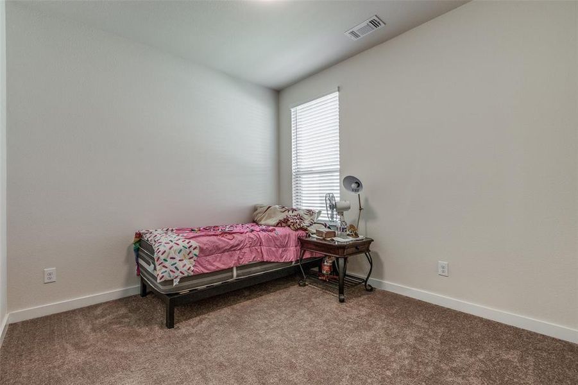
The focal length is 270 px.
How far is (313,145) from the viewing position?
3.71m

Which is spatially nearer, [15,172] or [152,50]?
[15,172]

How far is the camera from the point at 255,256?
259 cm

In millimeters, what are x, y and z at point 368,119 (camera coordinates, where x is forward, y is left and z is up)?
(3043, -893, 817)

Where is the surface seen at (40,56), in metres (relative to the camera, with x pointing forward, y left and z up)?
(2.35, 2.16, 1.18)

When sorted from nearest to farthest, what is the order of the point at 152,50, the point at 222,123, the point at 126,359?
the point at 126,359
the point at 152,50
the point at 222,123

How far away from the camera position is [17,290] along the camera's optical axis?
220 cm

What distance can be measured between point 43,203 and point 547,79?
4101 mm

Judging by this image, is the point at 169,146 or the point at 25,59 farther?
the point at 169,146

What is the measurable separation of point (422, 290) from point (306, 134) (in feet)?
7.76

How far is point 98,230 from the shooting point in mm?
2584

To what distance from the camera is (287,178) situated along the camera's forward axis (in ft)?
13.4

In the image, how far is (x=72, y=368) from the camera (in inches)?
61.9

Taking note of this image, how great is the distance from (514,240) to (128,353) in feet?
9.36

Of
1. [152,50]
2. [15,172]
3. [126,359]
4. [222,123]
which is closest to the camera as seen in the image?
[126,359]

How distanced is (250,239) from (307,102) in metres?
2.14

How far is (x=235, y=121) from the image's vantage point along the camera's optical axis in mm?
3695

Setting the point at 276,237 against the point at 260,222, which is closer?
the point at 276,237

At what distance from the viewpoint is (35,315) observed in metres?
2.24

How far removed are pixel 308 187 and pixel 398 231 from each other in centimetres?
139

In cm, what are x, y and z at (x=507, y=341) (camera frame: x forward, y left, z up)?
(183, -147, -101)

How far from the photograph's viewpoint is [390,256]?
2.85 meters

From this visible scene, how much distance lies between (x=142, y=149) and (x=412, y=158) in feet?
9.18
